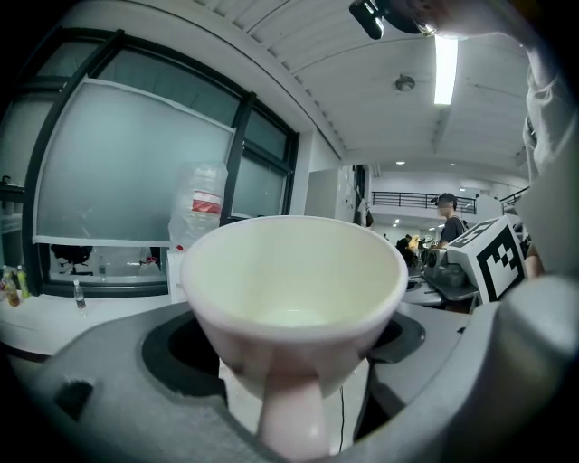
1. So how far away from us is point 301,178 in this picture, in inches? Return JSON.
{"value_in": 69.5}
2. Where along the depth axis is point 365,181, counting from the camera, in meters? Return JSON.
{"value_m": 5.435}
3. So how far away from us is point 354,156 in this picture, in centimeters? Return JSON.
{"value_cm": 240.9}
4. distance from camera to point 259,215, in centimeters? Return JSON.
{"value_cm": 158.7}
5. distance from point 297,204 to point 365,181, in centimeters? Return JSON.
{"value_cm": 527.1}
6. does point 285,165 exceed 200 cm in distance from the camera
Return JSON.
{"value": false}
